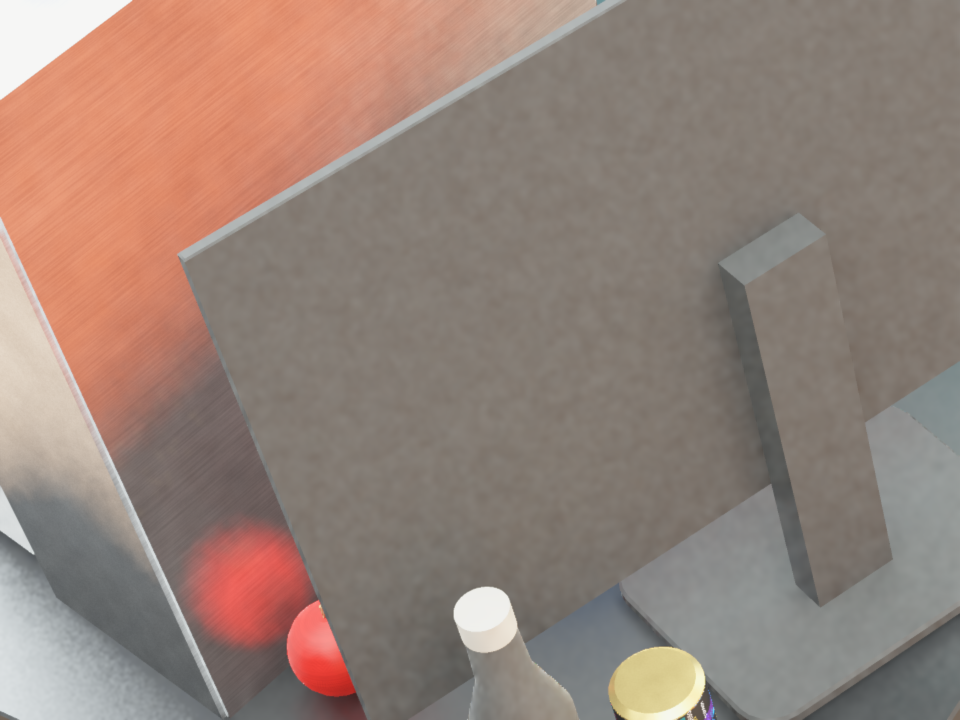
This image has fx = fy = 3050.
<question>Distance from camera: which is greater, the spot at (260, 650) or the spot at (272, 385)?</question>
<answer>The spot at (260, 650)</answer>
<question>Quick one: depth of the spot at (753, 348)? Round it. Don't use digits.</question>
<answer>Six feet</answer>
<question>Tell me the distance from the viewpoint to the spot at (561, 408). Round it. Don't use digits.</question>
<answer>Five feet</answer>
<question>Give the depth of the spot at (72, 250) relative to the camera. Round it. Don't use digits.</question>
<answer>Five feet</answer>
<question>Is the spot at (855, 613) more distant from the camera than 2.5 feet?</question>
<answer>Yep</answer>
